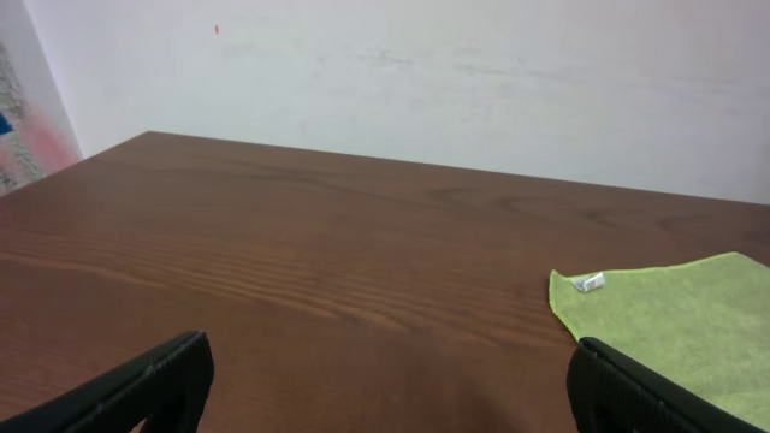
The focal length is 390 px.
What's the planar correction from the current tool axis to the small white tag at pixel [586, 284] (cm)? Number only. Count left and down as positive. (-19, 15)
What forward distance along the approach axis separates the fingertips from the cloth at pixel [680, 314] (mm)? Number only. 207
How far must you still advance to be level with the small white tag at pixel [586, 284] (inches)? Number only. 10
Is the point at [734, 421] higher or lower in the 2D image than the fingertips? lower
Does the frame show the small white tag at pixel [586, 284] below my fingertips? no
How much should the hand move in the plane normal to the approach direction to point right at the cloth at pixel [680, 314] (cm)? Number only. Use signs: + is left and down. (-27, 16)
